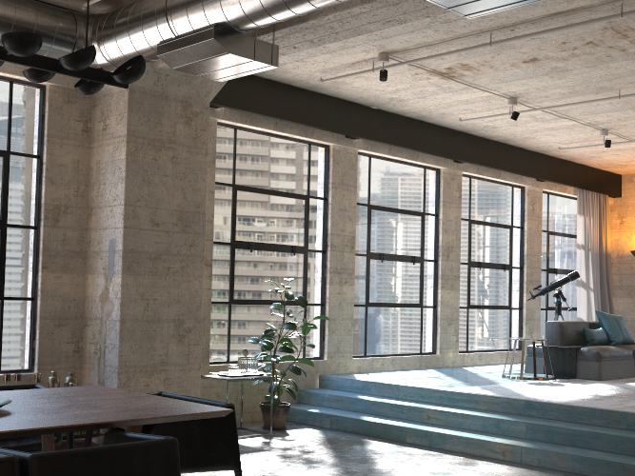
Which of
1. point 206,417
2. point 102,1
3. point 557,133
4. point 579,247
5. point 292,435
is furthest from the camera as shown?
point 579,247

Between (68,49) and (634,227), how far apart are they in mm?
11287

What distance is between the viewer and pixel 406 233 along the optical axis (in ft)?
36.6

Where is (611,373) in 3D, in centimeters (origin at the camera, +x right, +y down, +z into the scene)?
(355, 164, 1043)

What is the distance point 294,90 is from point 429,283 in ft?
11.8

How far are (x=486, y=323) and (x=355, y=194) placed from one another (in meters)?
3.44

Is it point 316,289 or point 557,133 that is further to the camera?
point 557,133

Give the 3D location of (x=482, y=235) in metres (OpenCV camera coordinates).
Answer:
(2.39, -0.03, 12.48)

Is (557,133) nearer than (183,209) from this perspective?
No

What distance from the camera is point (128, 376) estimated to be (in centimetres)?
716

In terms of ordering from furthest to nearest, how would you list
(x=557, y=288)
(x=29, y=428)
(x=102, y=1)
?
(x=557, y=288) → (x=102, y=1) → (x=29, y=428)

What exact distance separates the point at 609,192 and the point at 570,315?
2276mm

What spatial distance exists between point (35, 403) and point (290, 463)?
2.97 metres

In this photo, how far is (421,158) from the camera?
1122 cm

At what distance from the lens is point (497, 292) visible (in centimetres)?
1274

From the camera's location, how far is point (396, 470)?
6692mm

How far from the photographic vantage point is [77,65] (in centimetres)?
422

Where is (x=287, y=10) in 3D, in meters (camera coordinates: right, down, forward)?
(-0.19, -1.46, 5.47)

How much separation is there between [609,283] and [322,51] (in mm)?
8764

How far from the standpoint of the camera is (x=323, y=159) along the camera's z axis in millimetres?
10019

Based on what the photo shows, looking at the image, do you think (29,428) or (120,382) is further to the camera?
(120,382)

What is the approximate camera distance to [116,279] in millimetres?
7199

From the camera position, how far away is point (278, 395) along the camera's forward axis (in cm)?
854
